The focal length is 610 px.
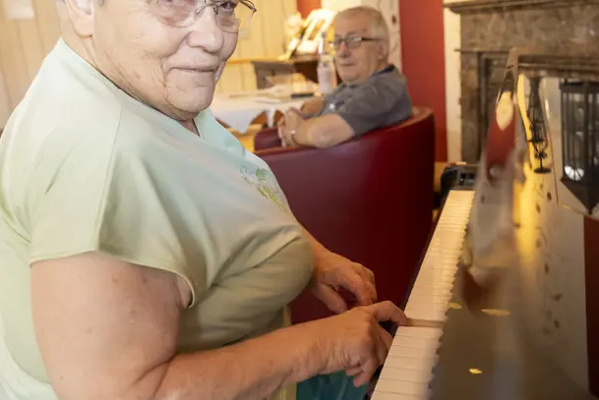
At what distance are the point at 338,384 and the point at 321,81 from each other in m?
2.87

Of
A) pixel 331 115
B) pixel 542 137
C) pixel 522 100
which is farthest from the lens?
pixel 331 115

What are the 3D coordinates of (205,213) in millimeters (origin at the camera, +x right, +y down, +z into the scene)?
(-107, 16, 717)

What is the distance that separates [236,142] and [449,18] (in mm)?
3211

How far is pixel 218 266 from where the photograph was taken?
0.72 metres

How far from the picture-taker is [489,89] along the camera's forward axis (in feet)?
10.7

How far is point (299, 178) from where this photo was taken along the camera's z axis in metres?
1.86

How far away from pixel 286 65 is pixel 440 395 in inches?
180

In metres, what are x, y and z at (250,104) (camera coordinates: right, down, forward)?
(-0.25, -0.50, 3.30)

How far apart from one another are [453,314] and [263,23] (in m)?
5.73

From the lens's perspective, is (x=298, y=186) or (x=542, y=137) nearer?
(x=542, y=137)

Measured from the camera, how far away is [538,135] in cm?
136

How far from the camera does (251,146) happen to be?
3681 mm

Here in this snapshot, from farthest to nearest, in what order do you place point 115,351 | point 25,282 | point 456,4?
point 456,4
point 25,282
point 115,351

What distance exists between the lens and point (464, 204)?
1158 millimetres

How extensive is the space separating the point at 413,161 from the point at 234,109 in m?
1.41

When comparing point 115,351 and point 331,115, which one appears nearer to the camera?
point 115,351

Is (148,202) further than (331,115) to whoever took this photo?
No

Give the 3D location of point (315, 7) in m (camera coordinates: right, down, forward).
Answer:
(0.15, -1.76, 5.64)

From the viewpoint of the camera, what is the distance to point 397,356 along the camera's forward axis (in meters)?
0.59

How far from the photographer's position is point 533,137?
1.36 metres

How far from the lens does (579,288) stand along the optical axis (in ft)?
2.55

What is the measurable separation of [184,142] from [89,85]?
4.6 inches
